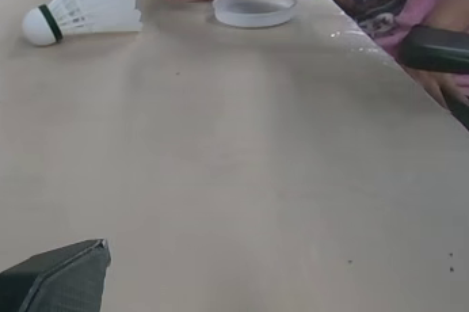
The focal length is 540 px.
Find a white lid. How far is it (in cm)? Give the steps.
Location: (254, 8)
Edge pixels: (214, 8), (294, 8)
Span in pixels = 294 − 214 = 80 px
Real span ≈ 6.6 cm
Depth = focal length × real span / span in pixels = 540 × 6.6 / 80 = 44.5 cm
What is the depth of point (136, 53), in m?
0.377
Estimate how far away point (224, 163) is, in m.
0.258
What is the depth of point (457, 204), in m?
0.231
